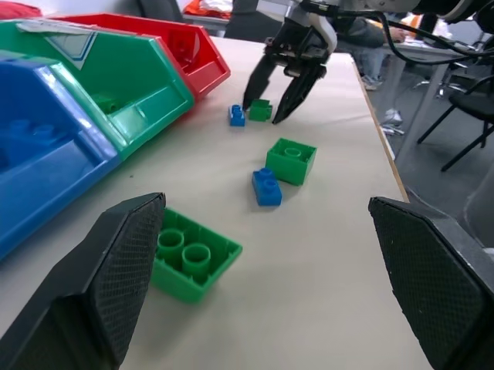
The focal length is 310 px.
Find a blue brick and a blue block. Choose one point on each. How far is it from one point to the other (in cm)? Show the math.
Blue brick: at (235, 115), depth ~ 32.2 cm
Blue block: at (266, 186), depth ~ 21.3 cm
Difference in the image plane ~ 8.0 cm
Depth difference = 32.2 - 21.3 = 10.9 cm
Straight-line distance = sqrt(difference in the image plane**2 + depth difference**2) = sqrt(8.0**2 + 10.9**2) = 13.5 cm
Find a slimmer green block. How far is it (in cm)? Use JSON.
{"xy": [290, 158], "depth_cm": 23.6}
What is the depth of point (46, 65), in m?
0.172
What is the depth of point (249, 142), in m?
0.295
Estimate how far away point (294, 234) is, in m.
0.194
